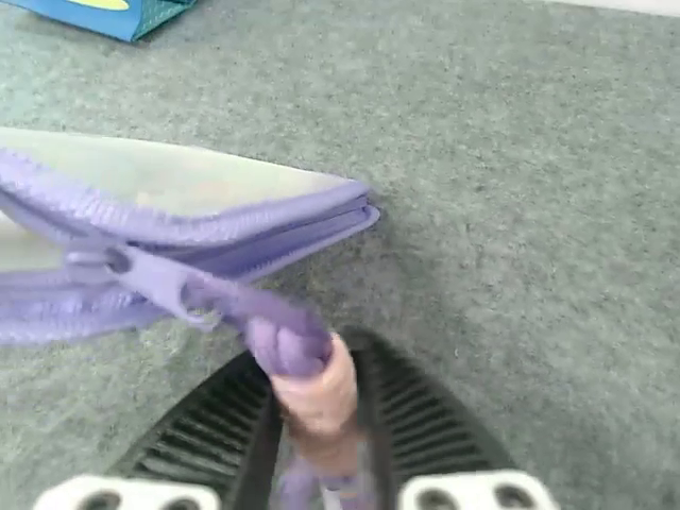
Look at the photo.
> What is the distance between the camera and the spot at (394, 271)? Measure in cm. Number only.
24.8
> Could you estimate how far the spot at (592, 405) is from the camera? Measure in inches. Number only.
7.8
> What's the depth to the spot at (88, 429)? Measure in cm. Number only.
22.3
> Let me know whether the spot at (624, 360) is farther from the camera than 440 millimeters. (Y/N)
N.
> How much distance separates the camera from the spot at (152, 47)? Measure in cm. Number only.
41.1
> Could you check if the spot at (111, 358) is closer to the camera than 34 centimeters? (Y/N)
Y.
